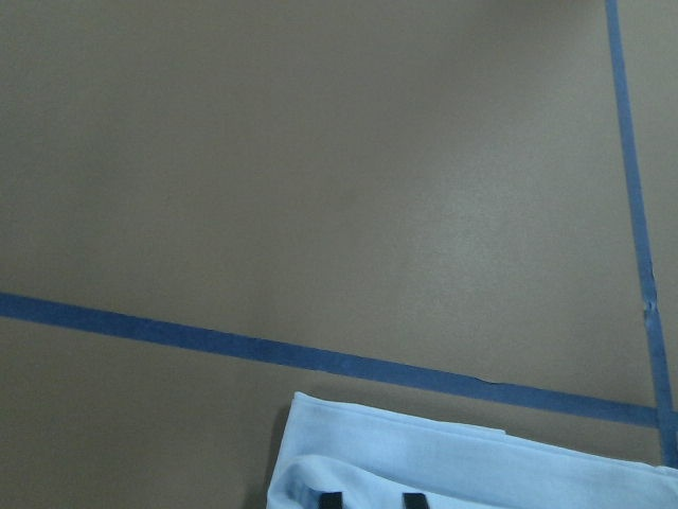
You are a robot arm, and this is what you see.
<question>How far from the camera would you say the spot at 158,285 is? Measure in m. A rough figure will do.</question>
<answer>About 0.23 m</answer>
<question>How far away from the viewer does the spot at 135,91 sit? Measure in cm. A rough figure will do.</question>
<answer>About 26 cm</answer>
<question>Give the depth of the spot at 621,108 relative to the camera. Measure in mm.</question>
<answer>About 326 mm</answer>
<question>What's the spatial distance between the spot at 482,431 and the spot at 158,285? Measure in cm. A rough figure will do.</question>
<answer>About 16 cm</answer>
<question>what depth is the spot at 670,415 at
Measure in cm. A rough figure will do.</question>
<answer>About 25 cm</answer>
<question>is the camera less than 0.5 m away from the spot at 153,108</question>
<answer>Yes</answer>
